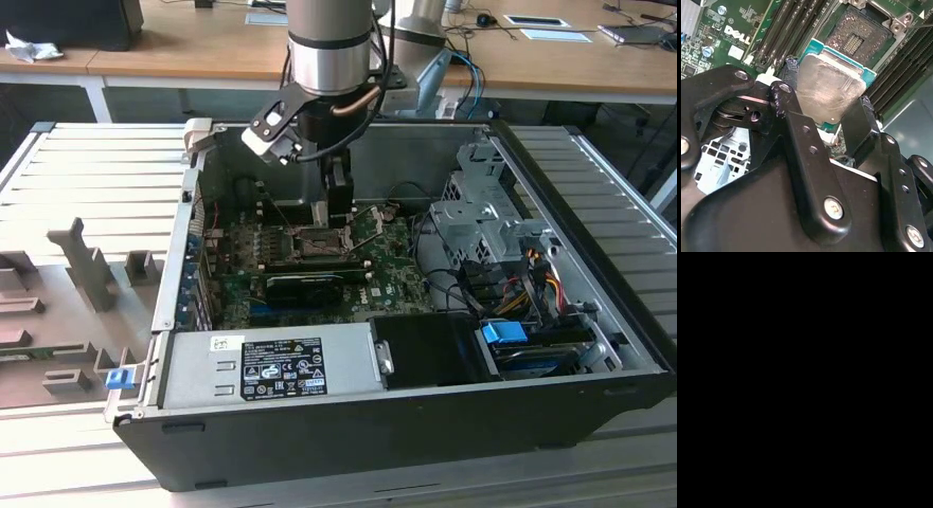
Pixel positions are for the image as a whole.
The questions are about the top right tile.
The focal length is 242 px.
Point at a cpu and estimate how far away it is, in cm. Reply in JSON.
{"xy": [829, 89], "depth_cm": 14.5}
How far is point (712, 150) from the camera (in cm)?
30.9
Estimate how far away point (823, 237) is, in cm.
5.7
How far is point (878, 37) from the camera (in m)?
0.228
